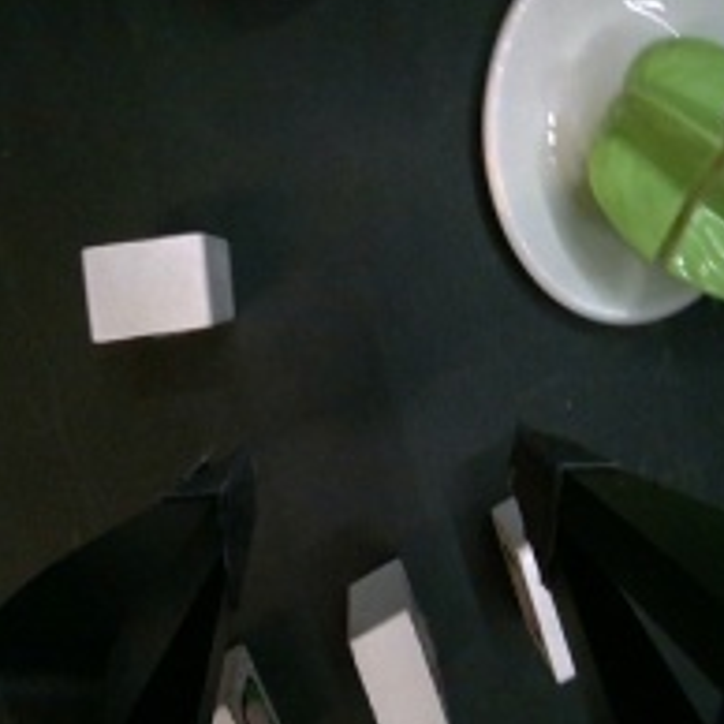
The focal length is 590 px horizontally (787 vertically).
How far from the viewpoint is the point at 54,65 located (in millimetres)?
204

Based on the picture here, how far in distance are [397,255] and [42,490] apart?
14.3 cm

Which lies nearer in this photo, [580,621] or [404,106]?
[580,621]

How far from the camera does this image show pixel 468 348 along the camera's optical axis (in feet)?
0.690

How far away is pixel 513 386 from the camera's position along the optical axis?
0.693 feet

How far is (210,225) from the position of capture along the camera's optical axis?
0.207 metres

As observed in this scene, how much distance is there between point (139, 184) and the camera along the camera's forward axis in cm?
20.6

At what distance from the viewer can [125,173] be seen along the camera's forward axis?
206mm

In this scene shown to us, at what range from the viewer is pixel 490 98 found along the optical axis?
0.639ft

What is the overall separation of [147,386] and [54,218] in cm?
5.5

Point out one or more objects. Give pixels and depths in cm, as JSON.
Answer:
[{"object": "small rolls", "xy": [397, 658], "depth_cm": 18.0}]

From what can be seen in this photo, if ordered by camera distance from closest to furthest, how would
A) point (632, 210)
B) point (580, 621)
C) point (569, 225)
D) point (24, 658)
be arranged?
1. point (24, 658)
2. point (580, 621)
3. point (632, 210)
4. point (569, 225)

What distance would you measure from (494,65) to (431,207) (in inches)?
1.56

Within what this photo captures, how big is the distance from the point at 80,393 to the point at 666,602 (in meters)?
0.192

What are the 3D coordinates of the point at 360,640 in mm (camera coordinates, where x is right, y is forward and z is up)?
(-1, 180, -65)

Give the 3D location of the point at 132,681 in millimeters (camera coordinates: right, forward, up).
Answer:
(-31, 77, -32)

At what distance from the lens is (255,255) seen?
0.207 meters

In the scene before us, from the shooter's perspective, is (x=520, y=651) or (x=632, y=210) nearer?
(x=632, y=210)
